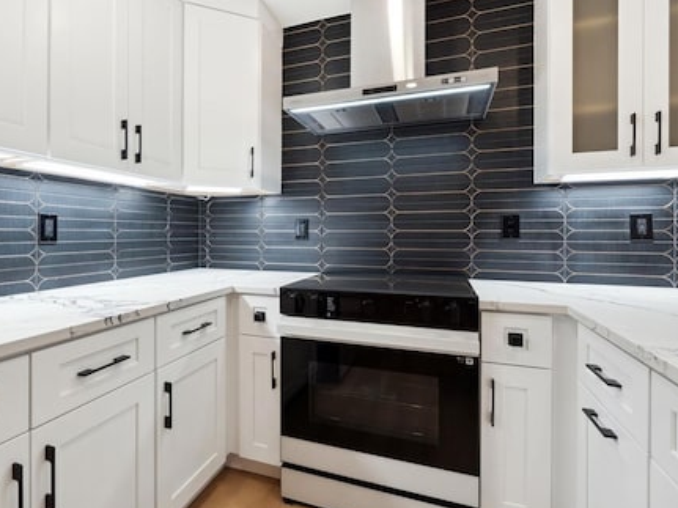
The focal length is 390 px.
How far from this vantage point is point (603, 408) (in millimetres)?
1271

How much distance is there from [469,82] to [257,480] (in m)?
1.98

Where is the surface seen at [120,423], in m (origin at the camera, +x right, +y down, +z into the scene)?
(-0.69, 0.53, 1.17)

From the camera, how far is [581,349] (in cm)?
145

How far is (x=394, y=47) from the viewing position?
72.1 inches

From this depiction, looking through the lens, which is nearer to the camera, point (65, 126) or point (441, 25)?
point (65, 126)

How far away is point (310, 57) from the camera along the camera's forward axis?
228 centimetres

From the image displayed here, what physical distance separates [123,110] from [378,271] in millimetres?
1476

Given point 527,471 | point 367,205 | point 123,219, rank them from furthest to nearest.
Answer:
1. point 367,205
2. point 123,219
3. point 527,471

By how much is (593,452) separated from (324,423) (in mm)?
913

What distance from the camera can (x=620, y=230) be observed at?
196cm

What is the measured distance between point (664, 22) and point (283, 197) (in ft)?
5.95

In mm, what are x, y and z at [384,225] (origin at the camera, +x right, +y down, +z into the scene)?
(233, -167, 2213)

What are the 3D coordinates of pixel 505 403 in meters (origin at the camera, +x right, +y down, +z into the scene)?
(0.60, 0.55, 1.58)

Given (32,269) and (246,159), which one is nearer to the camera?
(32,269)

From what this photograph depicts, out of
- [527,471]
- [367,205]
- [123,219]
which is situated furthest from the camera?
[367,205]

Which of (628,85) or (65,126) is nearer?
(65,126)

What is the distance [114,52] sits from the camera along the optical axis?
4.64 ft

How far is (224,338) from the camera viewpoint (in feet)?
5.82

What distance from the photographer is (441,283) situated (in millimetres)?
1876

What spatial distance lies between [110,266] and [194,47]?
1182mm

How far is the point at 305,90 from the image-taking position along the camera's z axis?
231 centimetres

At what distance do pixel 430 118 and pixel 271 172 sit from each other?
0.89 meters
